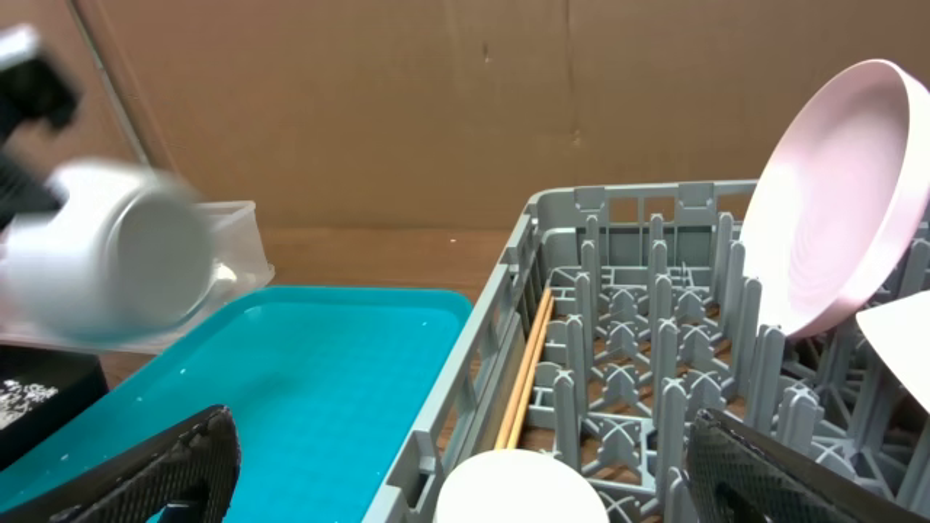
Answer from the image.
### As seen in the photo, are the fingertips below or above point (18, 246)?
below

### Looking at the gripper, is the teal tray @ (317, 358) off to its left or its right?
left

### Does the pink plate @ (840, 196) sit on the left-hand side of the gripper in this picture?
no

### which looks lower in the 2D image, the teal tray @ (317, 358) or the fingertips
the fingertips

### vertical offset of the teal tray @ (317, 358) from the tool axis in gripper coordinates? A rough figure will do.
down: 199 millimeters

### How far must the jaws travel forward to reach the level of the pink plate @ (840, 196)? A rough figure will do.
224 millimeters

